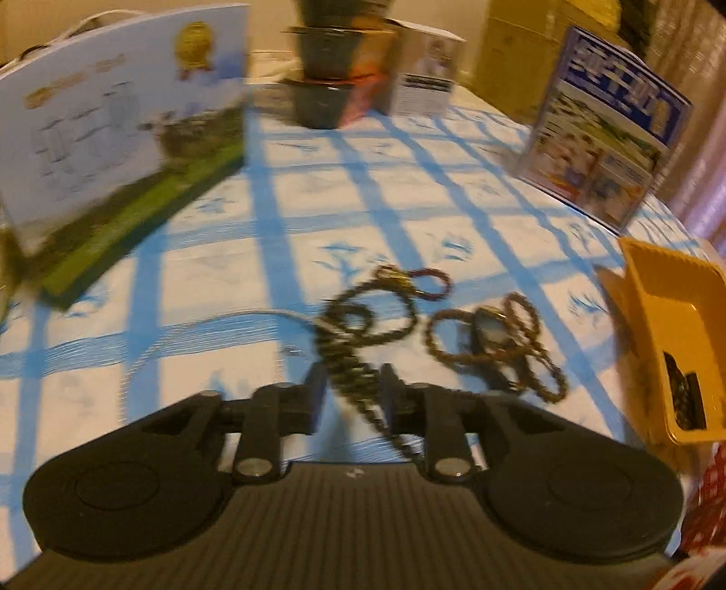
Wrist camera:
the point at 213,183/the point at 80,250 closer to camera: The point at 80,250
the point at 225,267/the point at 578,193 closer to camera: The point at 225,267
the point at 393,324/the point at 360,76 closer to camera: The point at 393,324
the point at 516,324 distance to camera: 26.9 cm
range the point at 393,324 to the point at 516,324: 11.2 cm
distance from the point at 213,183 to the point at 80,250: 16.9 cm
